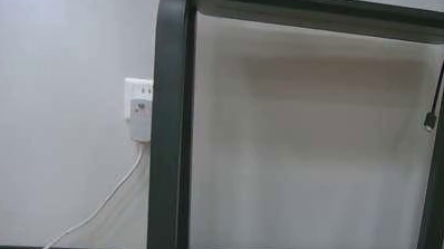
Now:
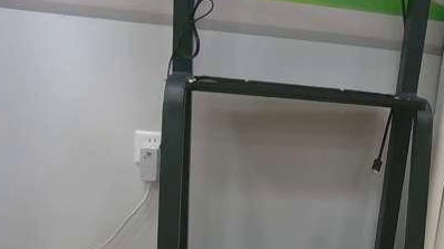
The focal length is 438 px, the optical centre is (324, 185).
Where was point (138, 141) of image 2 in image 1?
[129, 91]
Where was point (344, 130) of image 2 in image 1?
[384, 81]
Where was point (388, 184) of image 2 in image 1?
[441, 148]
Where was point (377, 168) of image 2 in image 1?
[431, 123]
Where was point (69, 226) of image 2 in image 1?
[43, 198]
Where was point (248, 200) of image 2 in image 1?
[264, 169]
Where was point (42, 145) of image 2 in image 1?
[8, 95]
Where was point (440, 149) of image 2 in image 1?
out of view
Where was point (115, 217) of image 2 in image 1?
[100, 187]
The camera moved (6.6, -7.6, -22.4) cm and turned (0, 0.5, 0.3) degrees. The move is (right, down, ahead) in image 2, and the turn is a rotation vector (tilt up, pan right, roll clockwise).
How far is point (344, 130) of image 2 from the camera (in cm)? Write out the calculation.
Match in image 1: (384, 81)
Lens distortion: small
With the camera's turn undone = (384, 81) rotated by (0, -0.5, -0.3) degrees = (380, 81)
Disparity in y = 81 - 130 = -49 px
Pixels from centre = 81 - 185 = -104 px
Depth = (focal length · move down - pixels from centre · move ahead) / disparity = (438 · (-7.6) - (-104) · (-22.4)) / (-49) = (-3328.8 - 2329.6) / (-49) = -5658.4 / (-49) = 115.5 cm
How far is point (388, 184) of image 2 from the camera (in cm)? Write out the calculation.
Match in image 1: (441, 148)
Lens distortion: small
With the camera's turn undone = (441, 148) rotated by (0, -0.5, -0.3) degrees = (437, 147)
Disparity in x = 437 - 388 = 49 px
Pixels from centre = 437 - 324 = 113 px
Depth = (focal length · move right - pixels from centre · move ahead) / disparity = (438 · 6.6 - 113 · (-22.4)) / 49 = (2890.8 - (-2531.2)) / 49 = 5422 / 49 = 110.7 cm
